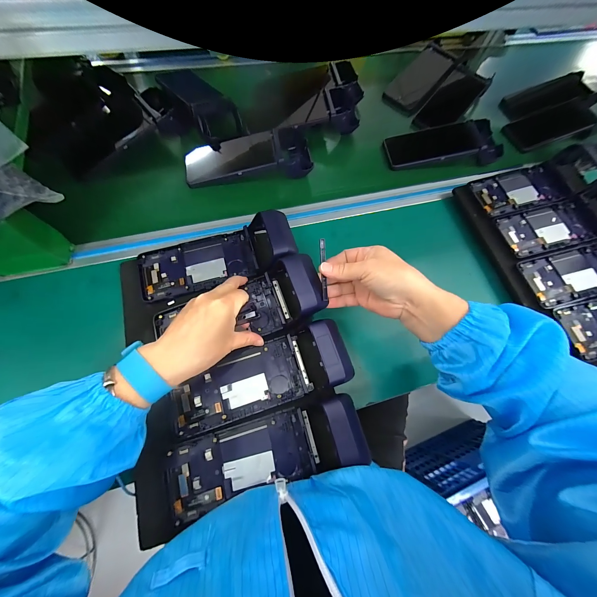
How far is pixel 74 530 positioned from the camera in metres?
0.815

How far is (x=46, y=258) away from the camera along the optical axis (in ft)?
1.149

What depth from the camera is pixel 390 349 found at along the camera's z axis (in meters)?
0.384

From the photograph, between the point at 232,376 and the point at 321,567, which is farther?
the point at 232,376

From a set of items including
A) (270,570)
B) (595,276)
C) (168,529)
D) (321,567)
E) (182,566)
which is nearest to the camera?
(321,567)

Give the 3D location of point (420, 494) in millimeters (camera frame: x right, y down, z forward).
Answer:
(96, 154, 197)

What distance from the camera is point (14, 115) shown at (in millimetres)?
339

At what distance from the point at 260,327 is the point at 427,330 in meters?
0.196

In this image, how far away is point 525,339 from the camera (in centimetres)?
21.4

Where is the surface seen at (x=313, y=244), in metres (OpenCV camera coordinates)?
(0.025, -0.092, 0.426)

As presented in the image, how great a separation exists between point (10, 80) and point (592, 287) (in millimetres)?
886

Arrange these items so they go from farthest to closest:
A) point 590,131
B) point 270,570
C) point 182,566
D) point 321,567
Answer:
point 590,131 > point 182,566 > point 270,570 > point 321,567

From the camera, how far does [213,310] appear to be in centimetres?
25.6

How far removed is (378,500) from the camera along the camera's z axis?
212 mm

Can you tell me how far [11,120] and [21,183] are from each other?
0.148 meters

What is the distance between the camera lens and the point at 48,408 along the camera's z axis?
191 millimetres

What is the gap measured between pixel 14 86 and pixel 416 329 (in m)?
0.612

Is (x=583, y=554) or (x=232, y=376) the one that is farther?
(x=232, y=376)

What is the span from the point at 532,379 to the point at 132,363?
0.350 m

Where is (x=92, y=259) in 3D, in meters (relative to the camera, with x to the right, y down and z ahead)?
(-0.316, -0.060, 0.385)

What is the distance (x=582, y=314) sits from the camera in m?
0.374

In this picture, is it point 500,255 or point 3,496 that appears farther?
point 500,255

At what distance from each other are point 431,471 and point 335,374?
0.796 metres
